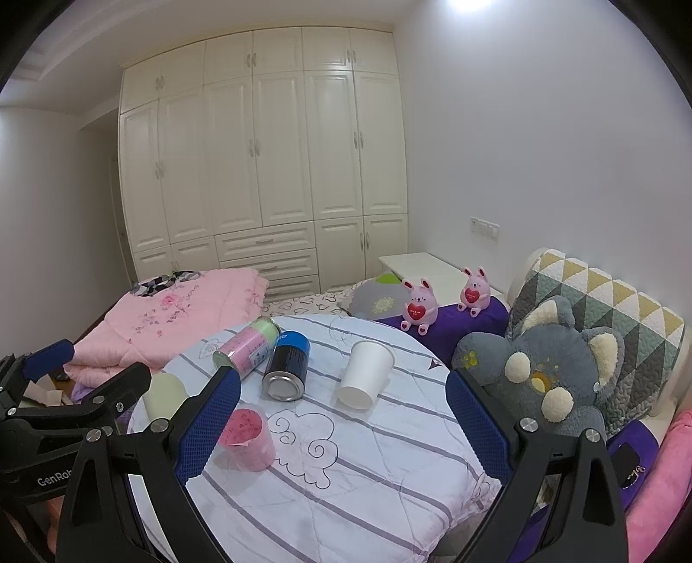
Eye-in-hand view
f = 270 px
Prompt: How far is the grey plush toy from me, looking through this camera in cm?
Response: 51.6 cm

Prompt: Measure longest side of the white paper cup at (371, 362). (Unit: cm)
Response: 10.3 cm

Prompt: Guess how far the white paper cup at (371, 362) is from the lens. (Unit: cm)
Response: 37.1 cm

